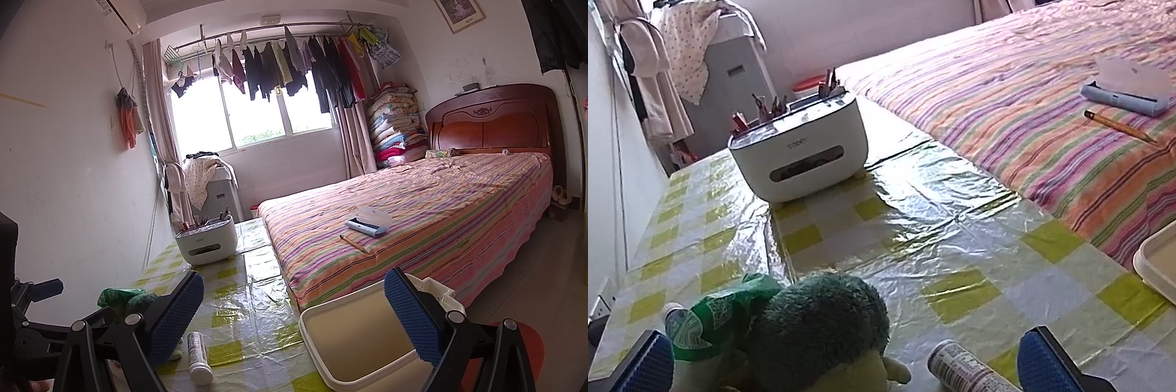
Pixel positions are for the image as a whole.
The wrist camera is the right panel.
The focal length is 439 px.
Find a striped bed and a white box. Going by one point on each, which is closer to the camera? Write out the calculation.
Striped bed: pixel (1007, 95), depth ~ 76.2 cm
White box: pixel (798, 152), depth ~ 61.2 cm
Compare the depths: 61.2 < 76.2
Closer: white box
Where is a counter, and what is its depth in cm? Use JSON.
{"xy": [912, 263], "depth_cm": 43.5}
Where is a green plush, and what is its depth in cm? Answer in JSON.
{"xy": [832, 355], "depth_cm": 25.3}
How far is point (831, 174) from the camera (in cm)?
64.2
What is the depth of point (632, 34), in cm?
151.9
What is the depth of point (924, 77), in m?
1.07
